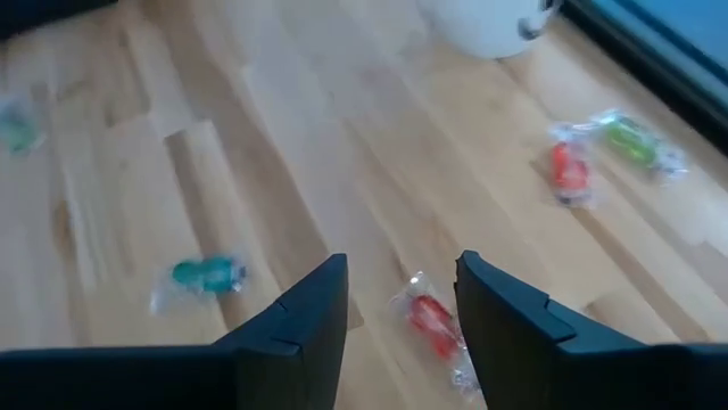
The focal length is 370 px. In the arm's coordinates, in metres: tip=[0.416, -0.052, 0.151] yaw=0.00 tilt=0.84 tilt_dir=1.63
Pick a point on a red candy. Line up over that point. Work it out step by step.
Red candy: at (432, 322)
Going straight down, the gripper lands at: (402, 341)
Error right in the image ≈ 0.021 m
Error up in the image ≈ 0.011 m
Image right, in the arm's axes = (cos(yaw), sin(yaw)) = (cos(0.00), sin(0.00)) = (1.000, 0.000)
Image up, in the arm's axes = (-sin(yaw), cos(yaw)) = (0.000, 1.000)
Move = error right × image right + error up × image up = 0.021 × (1.000, 0.000) + 0.011 × (0.000, 1.000) = (0.021, 0.011) m
Goal = tip + move = (0.416, -0.052) + (0.021, 0.011) = (0.437, -0.041) m
Distance to move = √(0.021² + 0.011²) = 0.024 m
Lined up before the move (within 0.02 m)? 0.024 ≥ 0.02, so no
